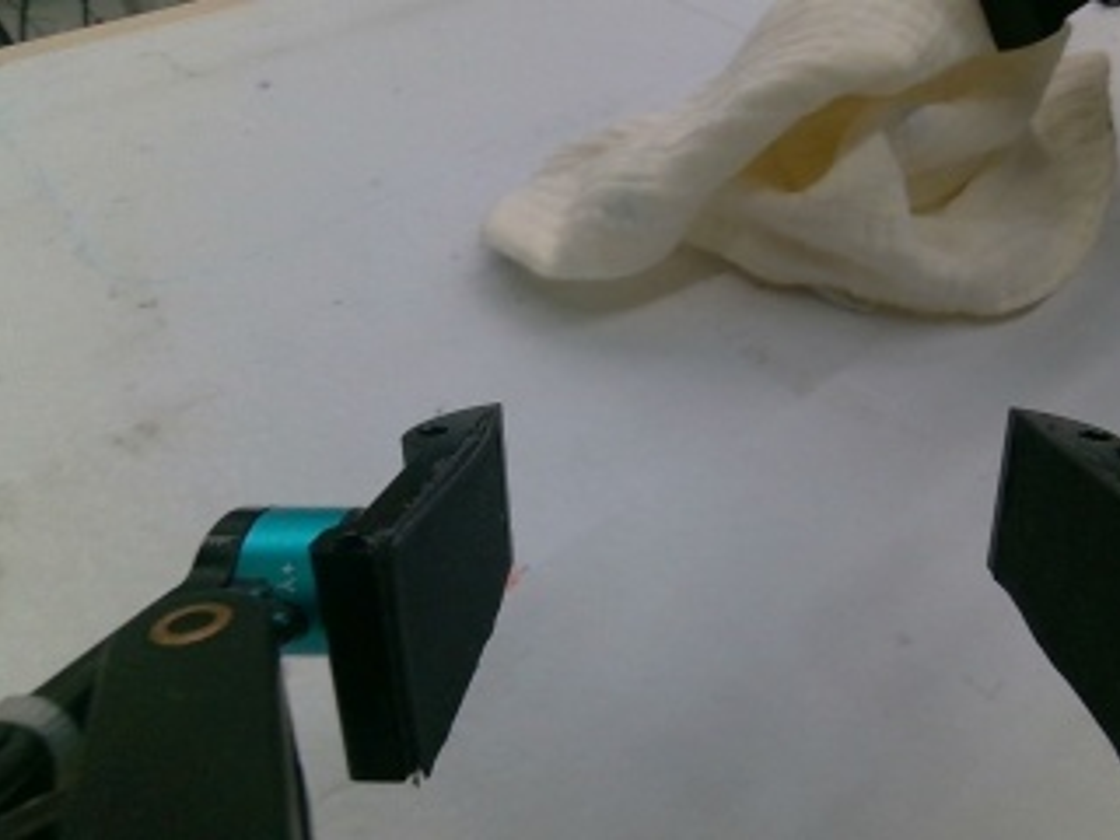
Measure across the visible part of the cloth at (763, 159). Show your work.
Actual size ~ 19.9 cm
Edges: (551, 159), (1114, 159)
Size in pixels = 1114 - 551 = 563 px
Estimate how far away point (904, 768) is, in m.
0.14
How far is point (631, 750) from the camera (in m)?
0.14
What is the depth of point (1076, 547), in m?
0.09
